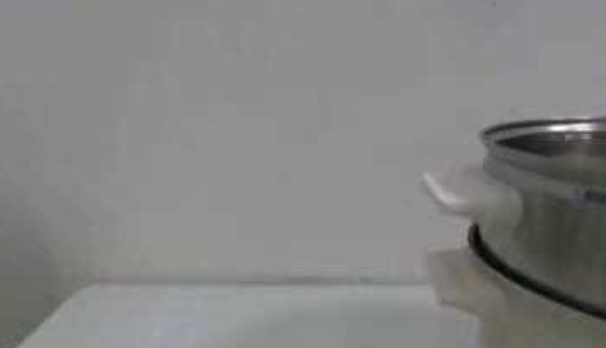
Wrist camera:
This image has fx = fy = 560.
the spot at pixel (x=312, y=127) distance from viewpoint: 66 cm
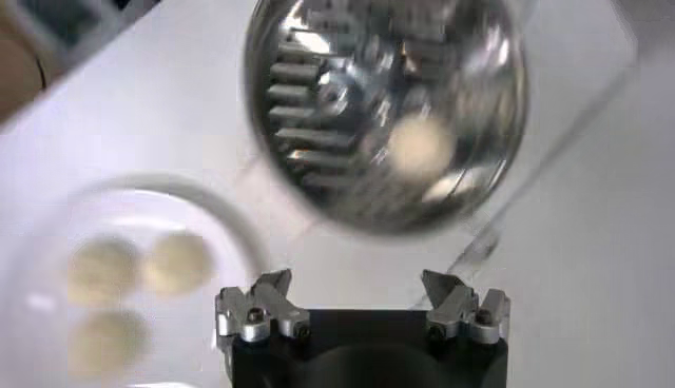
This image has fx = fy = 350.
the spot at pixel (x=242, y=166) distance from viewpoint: 50 cm
